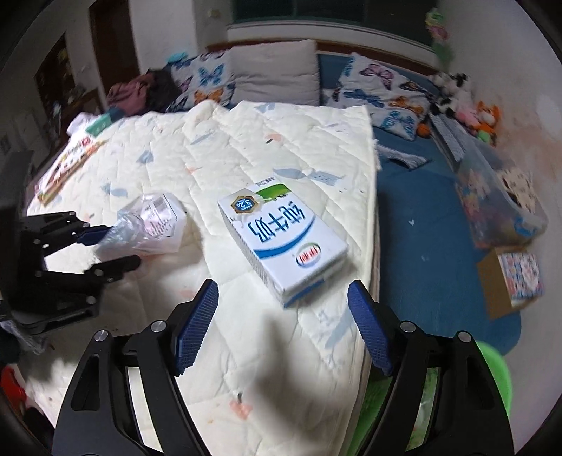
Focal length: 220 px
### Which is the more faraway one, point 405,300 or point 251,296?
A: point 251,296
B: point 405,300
B

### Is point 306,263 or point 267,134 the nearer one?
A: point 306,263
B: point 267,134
A

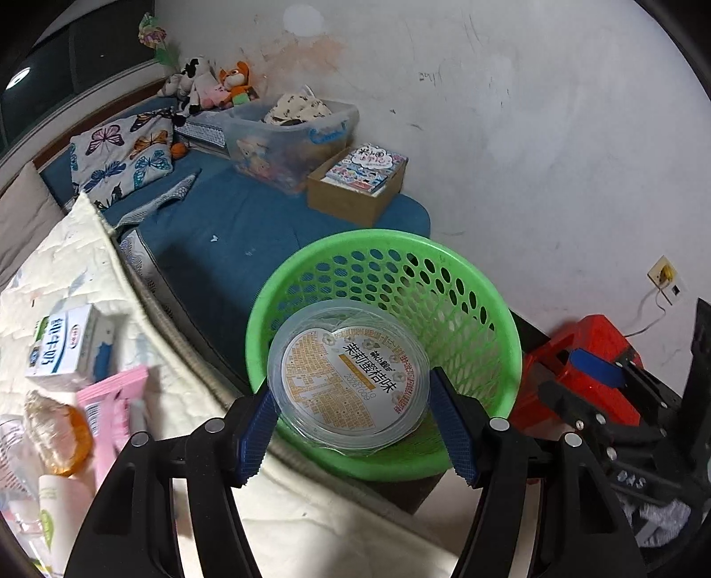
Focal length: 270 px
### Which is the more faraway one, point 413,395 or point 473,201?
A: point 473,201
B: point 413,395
A

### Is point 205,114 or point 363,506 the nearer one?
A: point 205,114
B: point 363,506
B

